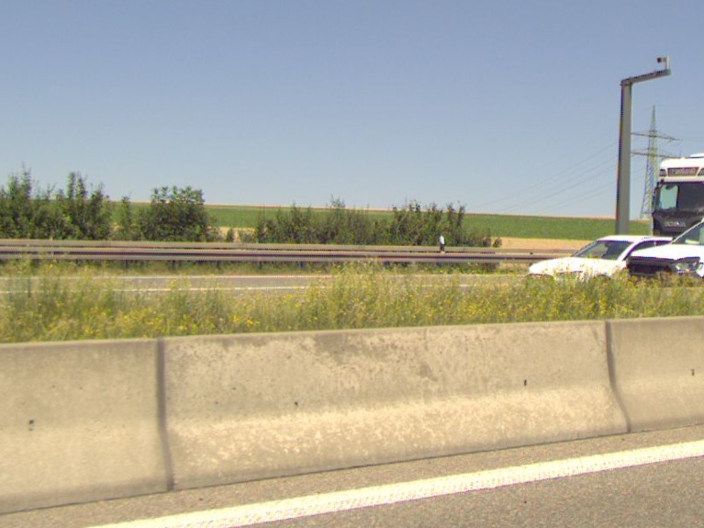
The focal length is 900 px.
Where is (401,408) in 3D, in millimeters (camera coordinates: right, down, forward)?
(329, 916, 6004)

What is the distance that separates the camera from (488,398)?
6364mm

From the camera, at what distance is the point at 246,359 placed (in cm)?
557

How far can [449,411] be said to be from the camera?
621 centimetres

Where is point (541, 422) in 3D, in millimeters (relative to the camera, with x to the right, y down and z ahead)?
(1346, 1081, 6403)

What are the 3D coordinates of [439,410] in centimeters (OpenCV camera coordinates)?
(59, 95, 608)

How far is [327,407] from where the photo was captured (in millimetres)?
5884

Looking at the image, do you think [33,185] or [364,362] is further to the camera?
[33,185]

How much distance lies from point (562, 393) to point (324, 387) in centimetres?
195

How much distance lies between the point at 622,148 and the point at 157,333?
109 ft

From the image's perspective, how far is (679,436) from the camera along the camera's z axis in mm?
6541

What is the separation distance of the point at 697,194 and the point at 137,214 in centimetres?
1746

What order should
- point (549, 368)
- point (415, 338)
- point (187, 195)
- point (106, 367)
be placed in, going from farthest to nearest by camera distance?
point (187, 195)
point (549, 368)
point (415, 338)
point (106, 367)

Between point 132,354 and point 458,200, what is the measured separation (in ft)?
95.4

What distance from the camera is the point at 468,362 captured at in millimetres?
6319

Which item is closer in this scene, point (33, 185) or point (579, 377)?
point (579, 377)

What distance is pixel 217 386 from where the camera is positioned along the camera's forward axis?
542cm

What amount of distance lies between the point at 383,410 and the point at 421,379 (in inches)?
17.7

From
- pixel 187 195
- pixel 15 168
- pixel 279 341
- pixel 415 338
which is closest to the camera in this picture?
pixel 279 341

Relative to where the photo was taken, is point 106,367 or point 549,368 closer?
point 106,367

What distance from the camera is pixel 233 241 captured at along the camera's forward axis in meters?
29.7

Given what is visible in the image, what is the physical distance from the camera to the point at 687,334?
289 inches

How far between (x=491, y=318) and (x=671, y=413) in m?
1.57
